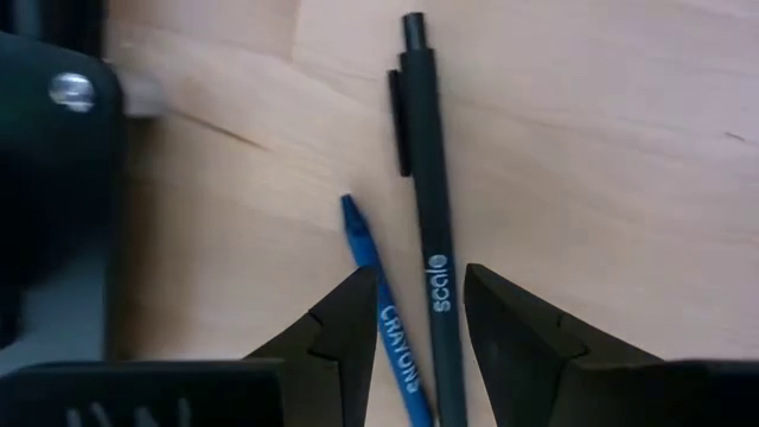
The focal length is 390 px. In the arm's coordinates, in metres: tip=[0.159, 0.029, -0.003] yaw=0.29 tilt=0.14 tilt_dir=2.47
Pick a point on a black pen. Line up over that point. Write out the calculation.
Black pen: pixel (428, 214)
Going straight down, the gripper lands at: (418, 273)
Offset right in the image ≈ 0.003 m
Offset up in the image ≈ 0.019 m
Image right, in the arm's axes = (cos(yaw), sin(yaw)) = (cos(0.29), sin(0.29)) = (0.958, 0.286)
Image up, in the arm's axes = (-sin(yaw), cos(yaw)) = (-0.286, 0.958)
Move = offset right · image right + offset up · image up = 0.003 · (0.958, 0.286) + 0.019 · (-0.286, 0.958) = (-0.003, 0.019) m
Goal = tip + move = (0.159, 0.029) + (-0.003, 0.019) = (0.156, 0.048) m
Length of the move = √((-0.003)² + 0.019²) = 0.019 m
Lined up to begin with (within 0.02 m)? 0.019 < 0.02, so yes
